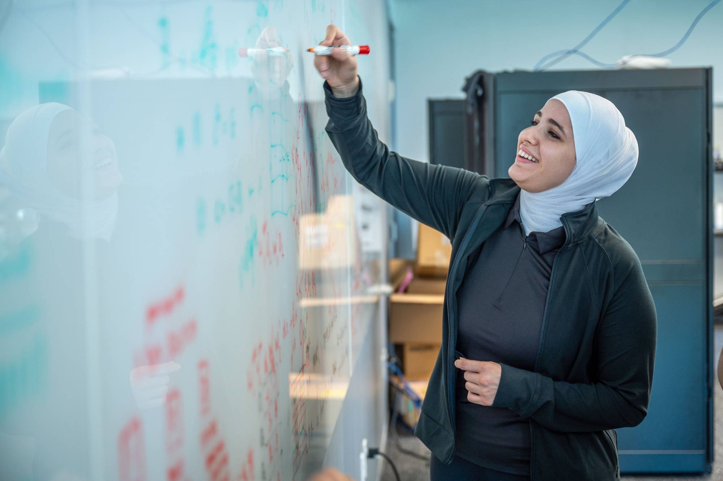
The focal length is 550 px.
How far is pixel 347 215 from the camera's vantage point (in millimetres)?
1337

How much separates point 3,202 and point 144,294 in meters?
0.13

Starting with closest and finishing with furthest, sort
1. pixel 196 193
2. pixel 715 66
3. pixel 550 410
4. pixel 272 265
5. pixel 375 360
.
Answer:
1. pixel 196 193
2. pixel 272 265
3. pixel 550 410
4. pixel 375 360
5. pixel 715 66

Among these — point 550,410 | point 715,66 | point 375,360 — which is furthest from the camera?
point 715,66

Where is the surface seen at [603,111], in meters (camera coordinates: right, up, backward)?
(0.47, 0.25, -1.07)

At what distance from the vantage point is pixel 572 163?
1.07m

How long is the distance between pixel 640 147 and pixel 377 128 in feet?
3.55

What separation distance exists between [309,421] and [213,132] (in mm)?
554

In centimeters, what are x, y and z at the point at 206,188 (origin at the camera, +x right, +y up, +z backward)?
(-13, 4, -45)

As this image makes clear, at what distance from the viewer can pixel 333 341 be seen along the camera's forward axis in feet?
3.57

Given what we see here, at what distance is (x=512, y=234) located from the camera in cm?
111

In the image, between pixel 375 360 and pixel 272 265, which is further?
pixel 375 360

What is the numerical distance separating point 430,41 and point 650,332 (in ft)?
11.9

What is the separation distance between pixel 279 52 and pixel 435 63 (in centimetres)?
380

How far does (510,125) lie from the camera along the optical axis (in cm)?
223

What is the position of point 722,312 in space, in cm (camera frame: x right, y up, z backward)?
(164, -33, -250)

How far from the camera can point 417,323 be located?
3.02m

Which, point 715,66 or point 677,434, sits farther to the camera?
point 715,66

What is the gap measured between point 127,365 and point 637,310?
0.97 m

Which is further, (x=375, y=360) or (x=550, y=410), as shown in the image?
(x=375, y=360)

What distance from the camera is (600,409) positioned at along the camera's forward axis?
3.44 ft

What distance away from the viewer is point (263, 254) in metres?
0.61

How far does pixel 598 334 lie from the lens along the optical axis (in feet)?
3.54
